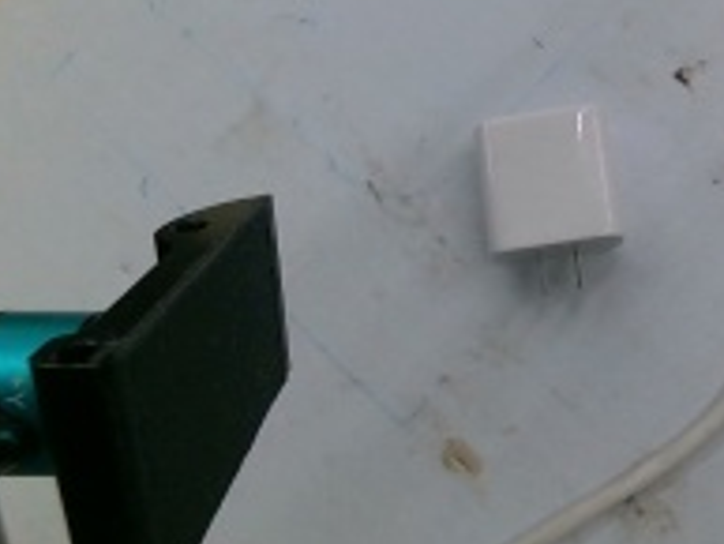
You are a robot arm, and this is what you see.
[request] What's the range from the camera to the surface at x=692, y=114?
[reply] around 28.9 cm
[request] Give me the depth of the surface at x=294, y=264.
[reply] around 32.4 cm
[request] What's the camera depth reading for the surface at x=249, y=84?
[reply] around 34.1 cm
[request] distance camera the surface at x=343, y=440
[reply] around 30.9 cm
